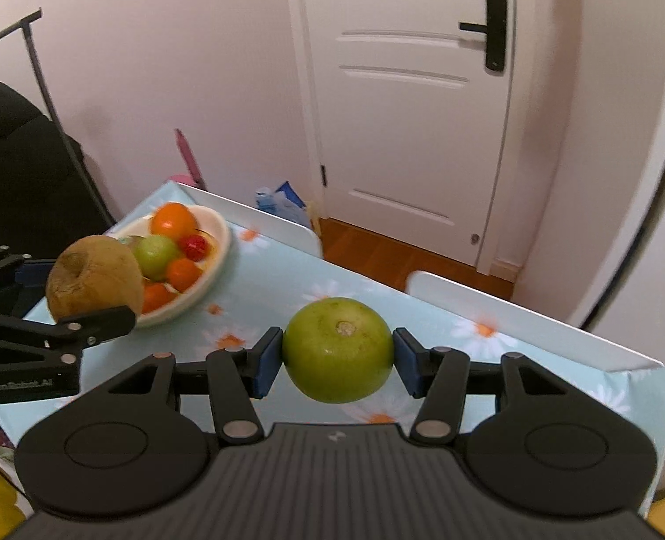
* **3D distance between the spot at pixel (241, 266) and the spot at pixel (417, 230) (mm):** 1139
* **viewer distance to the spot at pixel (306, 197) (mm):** 1541
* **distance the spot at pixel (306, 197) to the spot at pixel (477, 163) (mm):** 816
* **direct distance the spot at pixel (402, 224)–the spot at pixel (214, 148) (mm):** 840
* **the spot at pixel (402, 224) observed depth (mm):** 1415
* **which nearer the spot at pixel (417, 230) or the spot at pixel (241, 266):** spot at pixel (241, 266)
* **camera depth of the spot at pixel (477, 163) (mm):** 1021
